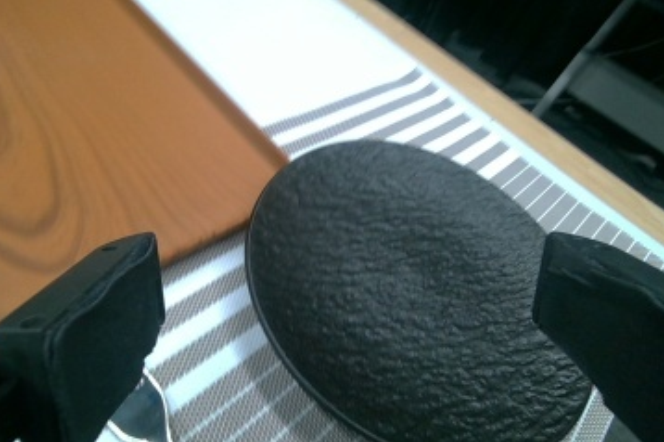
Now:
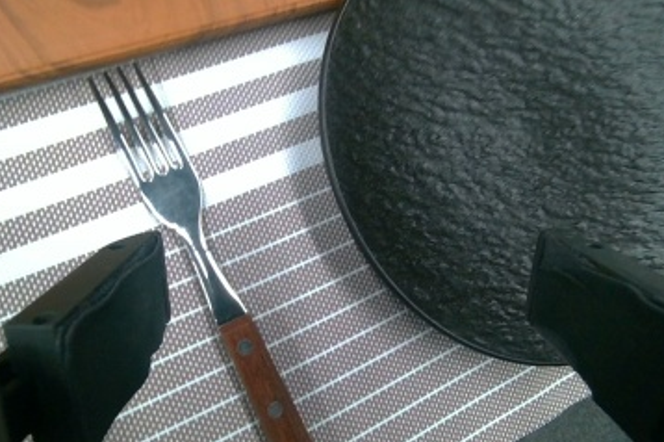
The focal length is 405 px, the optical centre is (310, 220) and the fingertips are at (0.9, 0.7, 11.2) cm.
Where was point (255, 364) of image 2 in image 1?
out of view
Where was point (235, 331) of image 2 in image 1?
out of view
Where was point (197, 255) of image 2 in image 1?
out of view
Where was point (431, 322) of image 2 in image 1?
out of view
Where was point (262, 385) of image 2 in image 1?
out of view
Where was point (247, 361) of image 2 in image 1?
out of view
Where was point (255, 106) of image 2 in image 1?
[198, 315]
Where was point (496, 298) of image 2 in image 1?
[452, 413]
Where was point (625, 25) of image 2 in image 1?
[447, 188]
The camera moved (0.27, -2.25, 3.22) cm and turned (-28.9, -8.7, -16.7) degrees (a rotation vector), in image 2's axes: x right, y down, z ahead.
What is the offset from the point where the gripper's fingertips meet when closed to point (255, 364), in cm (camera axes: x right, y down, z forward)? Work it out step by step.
In image 1: out of view, so can't triangulate
Estimated depth ~ 15.6 cm
Right of the camera = (x - centre x) * depth / focal length = (255 - 310) * 15.6 / 405 = -2.1 cm
Down from the camera = (y - centre y) * depth / focal length = (364 - 220) * 15.6 / 405 = 5.5 cm
From the fingertips = (right, down, depth) - fingertips = (-2.1, 5.5, 15.6) - (0.9, 0.7, 11.2) = (-3.0, 4.8, 4.4) cm
Is that point where the fingertips would close? no
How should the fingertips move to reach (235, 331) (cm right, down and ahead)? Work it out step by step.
In image 1: out of view, so can't triangulate
Estimated depth ~ 15.9 cm
Right of the camera = (x - centre x) * depth / focal length = (235 - 310) * 15.9 / 405 = -2.9 cm
Down from the camera = (y - centre y) * depth / focal length = (331 - 220) * 15.9 / 405 = 4.4 cm
From the fingertips = (right, down, depth) - fingertips = (-2.9, 4.4, 15.9) - (0.9, 0.7, 11.2) = (-3.8, 3.7, 4.7) cm
Is that point where the fingertips would close? no
